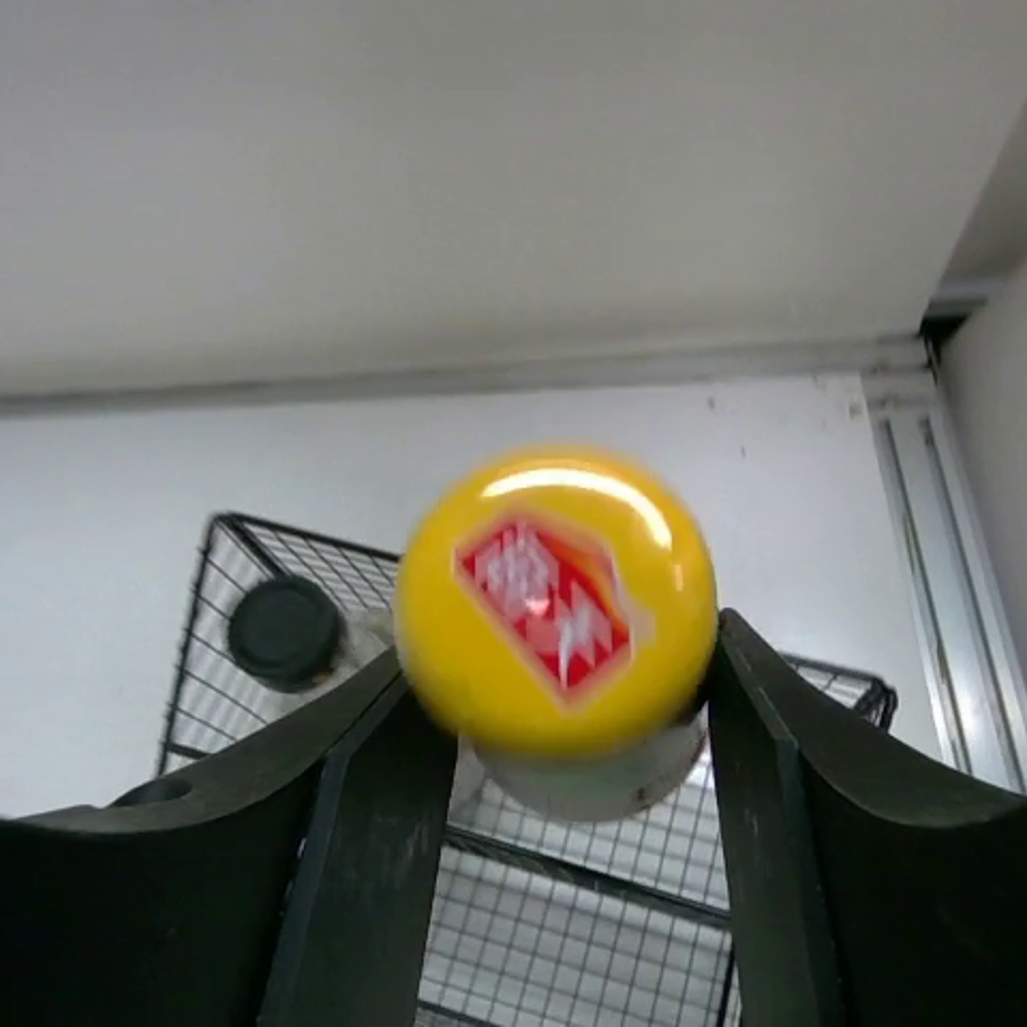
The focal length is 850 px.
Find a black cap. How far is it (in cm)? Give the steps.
Location: (285, 625)
Edges: (241, 602), (332, 662)
Size in pixels = √((332 − 241)² + (662 − 602)²) = 109 px
Real size ≈ 3.2 cm
Distance = focal length × real size ÷ size in pixels = 850 × 3.2 ÷ 109 = 25.0 cm
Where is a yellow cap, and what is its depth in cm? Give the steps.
Location: (557, 587)
Edges: (396, 601), (713, 601)
Size in pixels = 713 − 396 = 317 px
Real size ≈ 4.1 cm
Distance = focal length × real size ÷ size in pixels = 850 × 4.1 ÷ 317 = 11.0 cm
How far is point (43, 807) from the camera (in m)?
0.491
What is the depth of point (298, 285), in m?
0.549
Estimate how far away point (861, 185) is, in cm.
50.8
